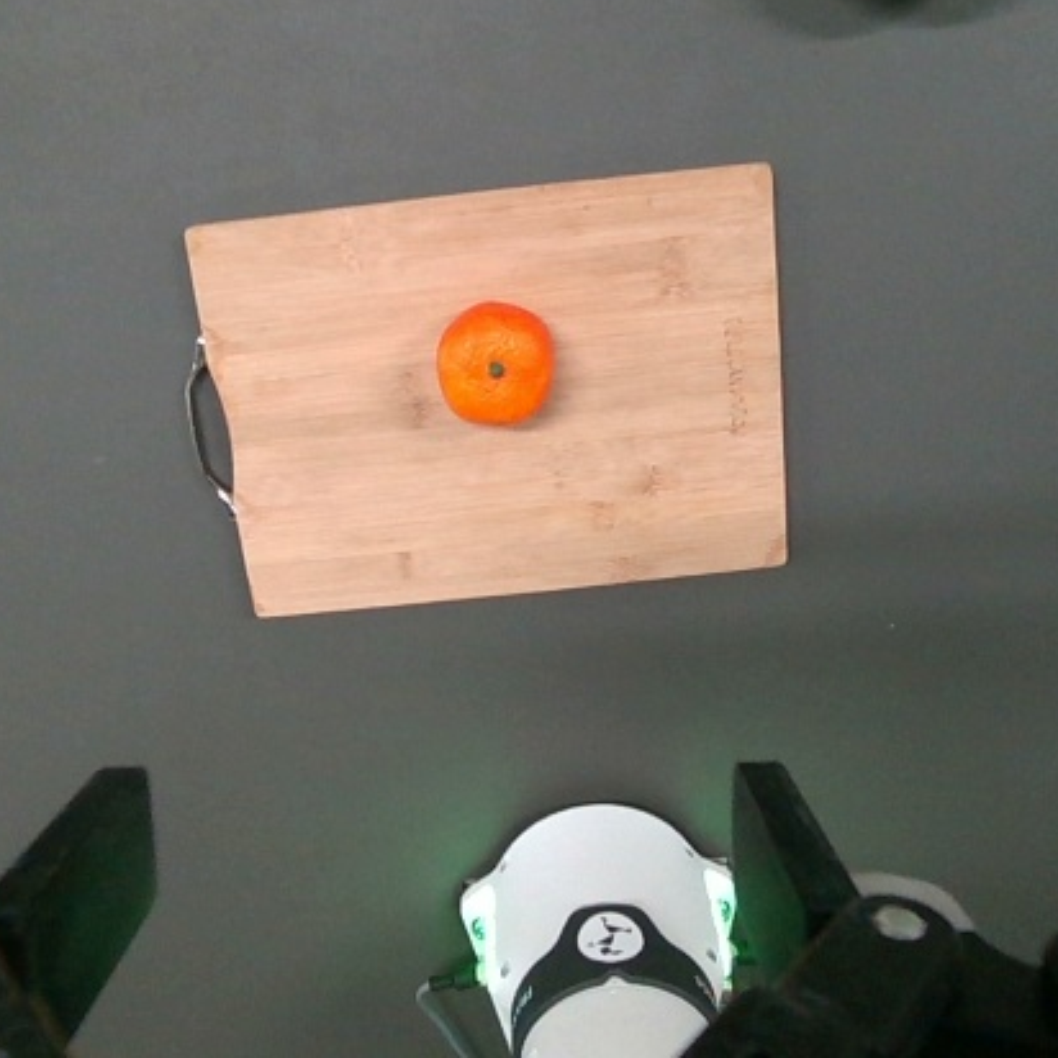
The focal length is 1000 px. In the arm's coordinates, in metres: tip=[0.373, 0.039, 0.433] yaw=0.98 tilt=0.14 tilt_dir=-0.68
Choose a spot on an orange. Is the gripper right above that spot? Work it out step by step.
Orange: at (496, 345)
Spot straight below the gripper: (497, 411)
Gap right in the image: about 0.000 m
Gap up in the image: about 0.035 m
Image right, in the arm's axes = (cos(yaw), sin(yaw)) = (cos(0.98), sin(0.98)) = (0.557, 0.830)
Image up, in the arm's axes = (-sin(yaw), cos(yaw)) = (-0.830, 0.557)
Move = gap right * image right + gap up * image up = 0.000 * (0.557, 0.830) + 0.035 * (-0.830, 0.557) = (-0.029, 0.019) m
New position = tip + move = (0.373, 0.039) + (-0.029, 0.019) = (0.344, 0.058) m
Length of the move = sqrt((-0.029)^2 + 0.019^2) = 0.035 m
Lined up (within 0.02 m)? 0.035 >= 0.02, so no
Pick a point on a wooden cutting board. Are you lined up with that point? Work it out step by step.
Wooden cutting board: at (645, 473)
Spot straight below the gripper: (497, 411)
Gap right in the image: about 0.086 m
Gap up in the image: about -0.049 m
Image right, in the arm's axes = (cos(yaw), sin(yaw)) = (cos(0.98), sin(0.98)) = (0.557, 0.830)
Image up, in the arm's axes = (-sin(yaw), cos(yaw)) = (-0.830, 0.557)
Move = gap right * image right + gap up * image up = 0.086 * (0.557, 0.830) + (-0.049) * (-0.830, 0.557) = (0.089, 0.044) m
New position = tip + move = (0.373, 0.039) + (0.089, 0.044) = (0.462, 0.083) m
Length of the move = sqrt(0.089^2 + 0.044^2) = 0.099 m
Lined up (within 0.02 m)? 0.099 >= 0.02, so no
